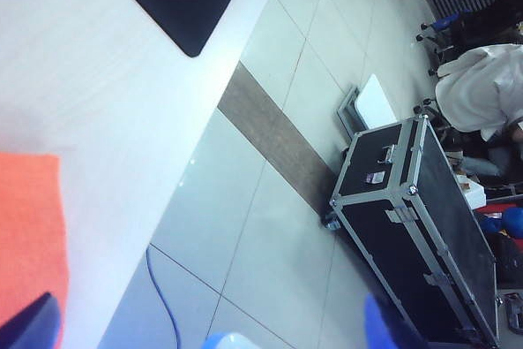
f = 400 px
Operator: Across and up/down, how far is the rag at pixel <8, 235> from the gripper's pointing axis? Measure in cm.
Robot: Go 14.4 cm to the left and 9.9 cm down.
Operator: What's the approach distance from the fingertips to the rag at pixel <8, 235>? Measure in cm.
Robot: About 12.8 cm.
